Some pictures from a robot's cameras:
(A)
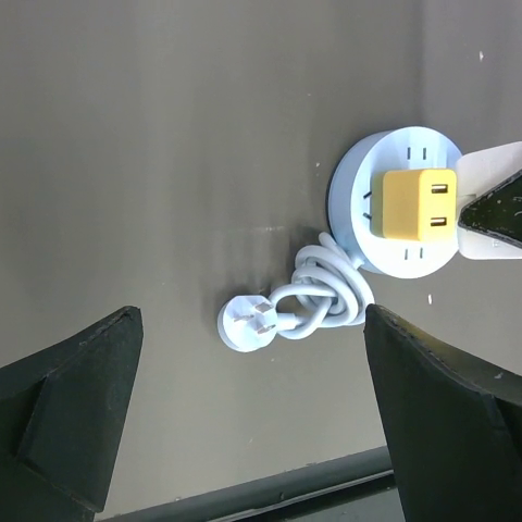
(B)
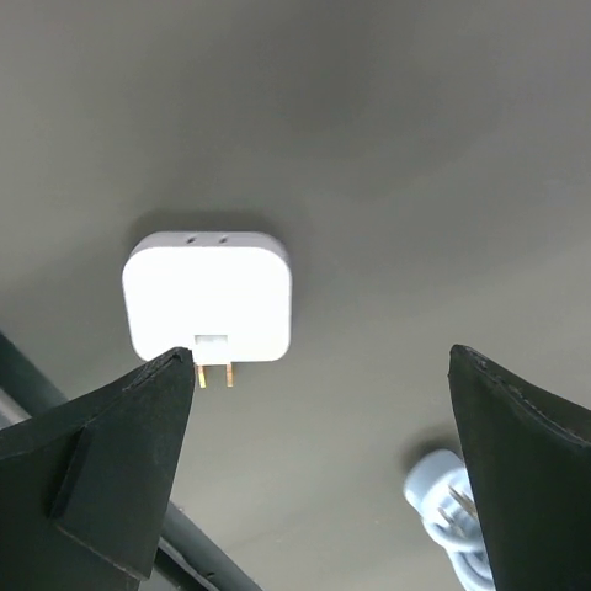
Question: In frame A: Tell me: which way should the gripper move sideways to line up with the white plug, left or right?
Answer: right

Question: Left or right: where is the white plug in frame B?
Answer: left

